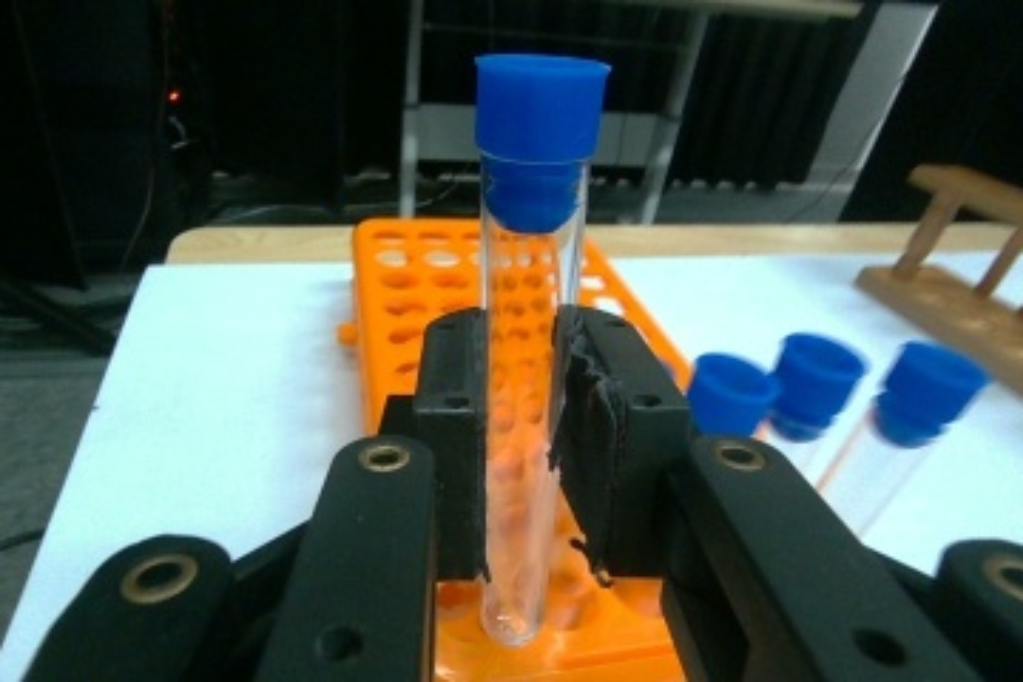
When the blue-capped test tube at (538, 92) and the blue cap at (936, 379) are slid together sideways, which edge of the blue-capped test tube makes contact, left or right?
right
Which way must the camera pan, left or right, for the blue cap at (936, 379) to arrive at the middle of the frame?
right
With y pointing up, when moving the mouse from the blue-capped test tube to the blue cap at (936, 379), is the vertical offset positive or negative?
negative
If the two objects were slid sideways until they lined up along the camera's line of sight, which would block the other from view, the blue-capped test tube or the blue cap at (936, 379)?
the blue-capped test tube
